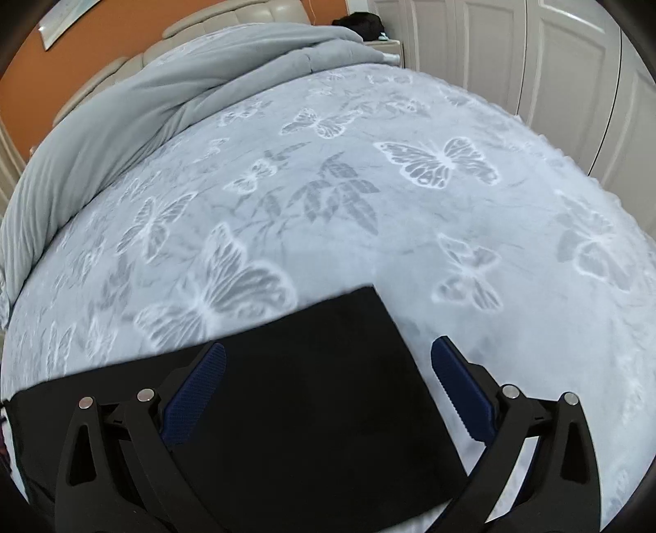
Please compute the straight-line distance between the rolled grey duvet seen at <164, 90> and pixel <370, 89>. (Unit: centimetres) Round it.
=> I'd say 47 cm.
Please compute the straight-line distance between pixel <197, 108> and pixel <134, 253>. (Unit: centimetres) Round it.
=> I'd say 43 cm.
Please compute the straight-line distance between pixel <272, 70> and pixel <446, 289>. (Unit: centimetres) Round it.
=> I'd say 65 cm.
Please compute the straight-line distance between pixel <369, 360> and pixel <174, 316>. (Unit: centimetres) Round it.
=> I'd say 16 cm.
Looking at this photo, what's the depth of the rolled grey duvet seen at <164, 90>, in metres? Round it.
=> About 0.39 m.
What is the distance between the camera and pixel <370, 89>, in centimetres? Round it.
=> Close to 39 cm.
